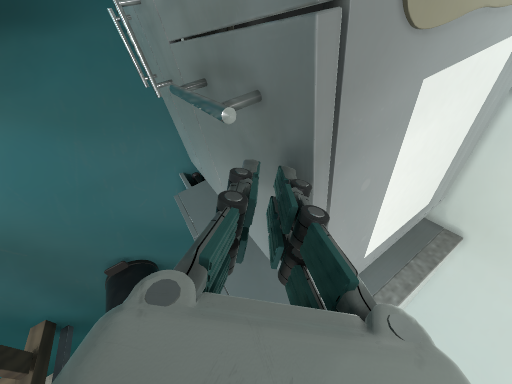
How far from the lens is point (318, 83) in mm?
112

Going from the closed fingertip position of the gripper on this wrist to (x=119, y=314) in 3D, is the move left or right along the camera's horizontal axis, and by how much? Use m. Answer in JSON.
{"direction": "left", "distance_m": 0.034}

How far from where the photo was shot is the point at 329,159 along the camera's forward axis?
0.153 m

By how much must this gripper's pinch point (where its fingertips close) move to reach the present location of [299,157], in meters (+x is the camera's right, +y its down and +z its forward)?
(0.029, -0.034, 0.008)

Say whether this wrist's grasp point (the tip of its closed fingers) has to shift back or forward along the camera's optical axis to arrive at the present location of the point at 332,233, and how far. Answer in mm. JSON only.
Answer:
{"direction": "forward", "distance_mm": 71}

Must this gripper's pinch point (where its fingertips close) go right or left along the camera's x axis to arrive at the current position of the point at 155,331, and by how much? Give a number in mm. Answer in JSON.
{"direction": "left", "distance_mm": 25}

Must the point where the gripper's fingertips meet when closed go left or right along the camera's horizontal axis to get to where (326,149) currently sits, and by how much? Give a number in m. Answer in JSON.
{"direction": "right", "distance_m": 0.046}

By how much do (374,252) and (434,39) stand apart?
0.325 m

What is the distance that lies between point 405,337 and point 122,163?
945 mm

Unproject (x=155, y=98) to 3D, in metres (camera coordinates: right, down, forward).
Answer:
(-0.378, -0.351, 0.741)

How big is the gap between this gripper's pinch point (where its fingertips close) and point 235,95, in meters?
0.121

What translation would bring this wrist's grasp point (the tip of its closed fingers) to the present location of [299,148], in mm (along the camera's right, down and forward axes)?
(28, -40, 3)

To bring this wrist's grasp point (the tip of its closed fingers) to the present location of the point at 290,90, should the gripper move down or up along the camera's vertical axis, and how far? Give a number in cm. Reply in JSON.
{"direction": "up", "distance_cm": 7.4}

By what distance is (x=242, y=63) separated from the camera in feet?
0.536

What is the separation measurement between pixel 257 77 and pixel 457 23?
15.9 centimetres

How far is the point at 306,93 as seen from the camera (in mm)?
120

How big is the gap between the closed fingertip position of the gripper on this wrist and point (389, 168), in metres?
0.159

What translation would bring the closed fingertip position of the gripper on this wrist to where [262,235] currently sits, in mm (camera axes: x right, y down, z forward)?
(7, 78, 234)

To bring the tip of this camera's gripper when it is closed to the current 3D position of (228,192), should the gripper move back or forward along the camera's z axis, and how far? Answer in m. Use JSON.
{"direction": "back", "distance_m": 0.052}

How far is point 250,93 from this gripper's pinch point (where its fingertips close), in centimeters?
8.7
